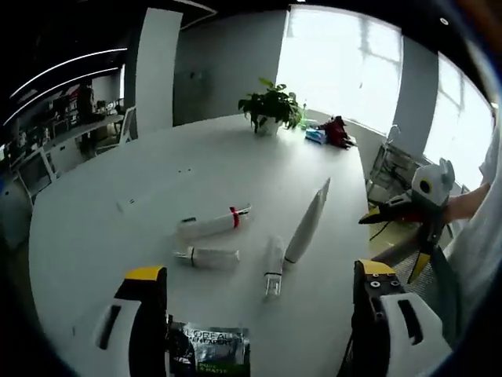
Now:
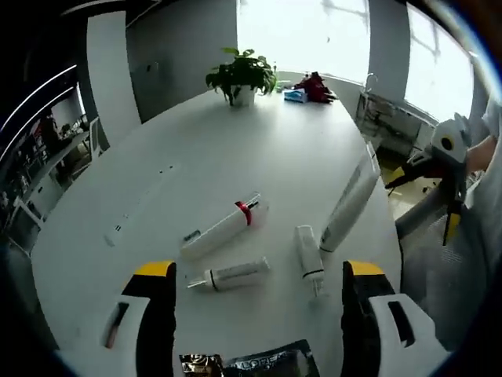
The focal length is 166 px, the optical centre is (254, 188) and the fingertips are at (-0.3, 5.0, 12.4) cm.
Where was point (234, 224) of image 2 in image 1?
[224, 223]
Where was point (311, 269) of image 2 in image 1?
[271, 271]
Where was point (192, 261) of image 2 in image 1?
[183, 240]
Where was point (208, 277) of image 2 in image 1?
[189, 253]
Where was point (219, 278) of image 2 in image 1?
[197, 256]
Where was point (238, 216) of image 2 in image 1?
[229, 218]
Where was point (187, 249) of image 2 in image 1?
[182, 227]
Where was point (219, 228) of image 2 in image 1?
[211, 222]
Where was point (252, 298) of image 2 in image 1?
[217, 280]
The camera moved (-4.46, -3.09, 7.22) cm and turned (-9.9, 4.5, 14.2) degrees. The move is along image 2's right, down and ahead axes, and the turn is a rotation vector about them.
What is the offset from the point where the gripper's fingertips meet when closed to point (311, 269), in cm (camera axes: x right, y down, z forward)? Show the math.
Same point in image 1: (271, 271)
Lens distortion: too large to triangulate
Depth ≈ 20.3 cm
Right of the camera ≈ 7.9 cm
Down from the camera ≈ 11.4 cm
Offset = (right, down, depth) − fingertips = (7.9, 11.4, 20.3) − (-0.3, 5.0, 12.4) = (8.2, 6.4, 7.9) cm
Would closing now pinch that exact spot? no
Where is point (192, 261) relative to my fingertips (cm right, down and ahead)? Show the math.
Same point in image 1: (183, 240)
Lens distortion: significant, but it mostly cancels in the depth
With the camera's turn undone = (183, 240) rotated by (9.9, -4.5, -14.2) degrees = (182, 228)
Shift in y = 228 − 261 = -33 px
Pixels from centre = 228 − 188 = 40 px
Depth = (focal length × move down − pixels from centre × move ahead) ÷ shift = (166 × (-3.09) − 40 × 7.22) ÷ (-33) = (-512.94 − 288.8) ÷ (-33) = -801.74 ÷ (-33) = 24.3 cm
Right of the camera ≈ -10.3 cm
Down from the camera ≈ 12.2 cm
Offset = (right, down, depth) − fingertips = (-10.3, 12.2, 24.3) − (-0.3, 5.0, 12.4) = (-10.0, 7.2, 11.9) cm
Would closing now pinch that exact spot? no
